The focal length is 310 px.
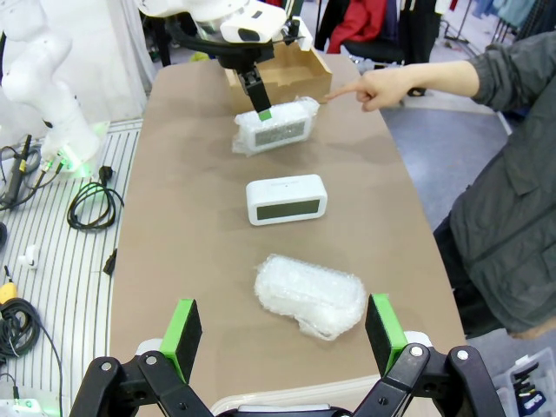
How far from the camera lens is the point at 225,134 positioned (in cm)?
69.8

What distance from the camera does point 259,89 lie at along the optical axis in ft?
1.55

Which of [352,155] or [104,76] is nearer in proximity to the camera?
[352,155]

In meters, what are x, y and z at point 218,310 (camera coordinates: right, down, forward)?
(-0.095, 0.152, 0.483)

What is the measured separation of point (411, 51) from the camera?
210.5 centimetres

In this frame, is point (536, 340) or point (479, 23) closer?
point (536, 340)

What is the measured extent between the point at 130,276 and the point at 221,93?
0.52 m

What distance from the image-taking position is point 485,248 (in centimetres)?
55.9

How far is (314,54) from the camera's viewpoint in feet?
2.46

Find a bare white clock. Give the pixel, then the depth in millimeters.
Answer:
[286, 198], 517 millimeters

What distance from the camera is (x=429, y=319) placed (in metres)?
0.47

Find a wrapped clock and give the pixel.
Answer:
[274,124]

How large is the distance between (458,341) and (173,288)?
0.49 metres

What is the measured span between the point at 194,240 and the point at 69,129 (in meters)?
0.54

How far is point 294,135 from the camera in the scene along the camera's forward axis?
2.168 feet

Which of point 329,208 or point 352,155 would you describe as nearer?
point 329,208

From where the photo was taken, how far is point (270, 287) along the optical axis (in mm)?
426

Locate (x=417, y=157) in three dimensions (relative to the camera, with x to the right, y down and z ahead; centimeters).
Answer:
(91.4, -37.4, 192.5)

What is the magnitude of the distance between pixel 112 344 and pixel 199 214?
0.28 meters
